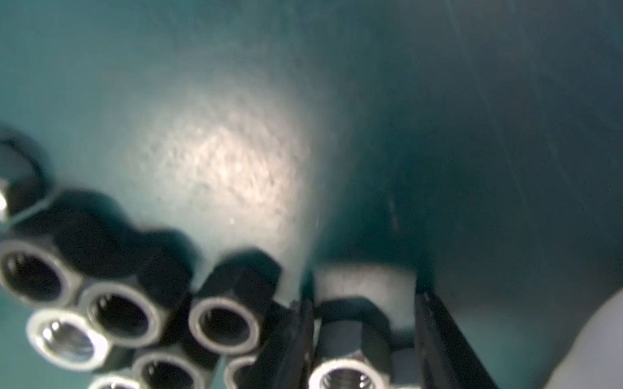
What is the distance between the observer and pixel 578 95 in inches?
2.32

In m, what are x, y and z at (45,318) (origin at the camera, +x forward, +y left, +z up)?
(0.100, 0.074, -0.032)

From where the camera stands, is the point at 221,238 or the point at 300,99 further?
the point at 221,238

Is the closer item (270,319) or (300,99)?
(300,99)

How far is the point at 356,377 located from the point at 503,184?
7.2 centimetres

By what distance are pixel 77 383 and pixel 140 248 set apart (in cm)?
7.3

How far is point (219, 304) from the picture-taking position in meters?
0.089

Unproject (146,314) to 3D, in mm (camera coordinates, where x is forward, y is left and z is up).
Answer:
(96, 46, -31)

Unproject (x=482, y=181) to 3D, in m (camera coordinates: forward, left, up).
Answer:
(0.072, -0.045, 0.003)

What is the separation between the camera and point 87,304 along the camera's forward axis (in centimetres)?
9.4

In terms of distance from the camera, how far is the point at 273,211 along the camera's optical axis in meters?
0.087

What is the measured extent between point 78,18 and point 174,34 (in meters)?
0.022

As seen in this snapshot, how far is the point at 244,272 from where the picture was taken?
0.094 meters

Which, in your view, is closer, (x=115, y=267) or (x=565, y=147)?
(x=565, y=147)

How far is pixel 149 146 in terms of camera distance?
85mm

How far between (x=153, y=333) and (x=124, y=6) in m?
0.080

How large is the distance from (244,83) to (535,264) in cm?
9.2

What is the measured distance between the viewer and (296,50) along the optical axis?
0.067 metres

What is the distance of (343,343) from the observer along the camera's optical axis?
9.3 centimetres

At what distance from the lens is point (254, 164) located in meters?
0.081

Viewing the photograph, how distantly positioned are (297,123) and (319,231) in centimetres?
3.0
